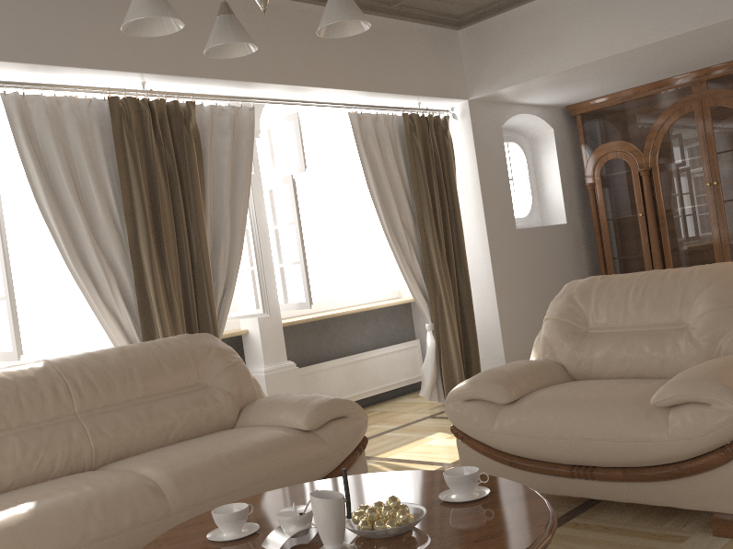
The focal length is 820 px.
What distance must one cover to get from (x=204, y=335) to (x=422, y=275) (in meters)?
2.40

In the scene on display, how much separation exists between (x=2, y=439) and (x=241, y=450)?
89 cm

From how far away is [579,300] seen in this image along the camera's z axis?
3.82 meters

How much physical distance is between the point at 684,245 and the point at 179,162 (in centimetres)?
433

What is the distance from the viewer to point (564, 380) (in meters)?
3.71

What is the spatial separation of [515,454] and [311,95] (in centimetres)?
303

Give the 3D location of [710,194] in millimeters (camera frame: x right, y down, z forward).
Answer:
(2782, -648, 6626)

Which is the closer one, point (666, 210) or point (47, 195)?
point (47, 195)

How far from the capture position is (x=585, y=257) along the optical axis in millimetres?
7470

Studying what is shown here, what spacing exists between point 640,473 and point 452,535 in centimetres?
123

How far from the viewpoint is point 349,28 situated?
2514mm

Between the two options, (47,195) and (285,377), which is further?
(285,377)

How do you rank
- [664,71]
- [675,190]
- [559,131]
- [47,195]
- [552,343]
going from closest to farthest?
1. [552,343]
2. [47,195]
3. [664,71]
4. [675,190]
5. [559,131]

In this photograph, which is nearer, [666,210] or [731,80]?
[731,80]

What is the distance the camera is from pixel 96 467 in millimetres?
3292

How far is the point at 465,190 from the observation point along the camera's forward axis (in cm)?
654

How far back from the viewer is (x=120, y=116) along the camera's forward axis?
14.3 feet

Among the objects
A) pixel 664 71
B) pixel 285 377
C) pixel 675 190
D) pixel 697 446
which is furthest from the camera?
pixel 675 190

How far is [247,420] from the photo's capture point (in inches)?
146

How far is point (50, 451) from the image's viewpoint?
10.3 ft

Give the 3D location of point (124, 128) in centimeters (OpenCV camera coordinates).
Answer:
(-130, -79, 437)

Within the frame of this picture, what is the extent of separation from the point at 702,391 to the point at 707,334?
1.83ft

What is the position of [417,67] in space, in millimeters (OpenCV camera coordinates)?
(377, -1529, 6024)
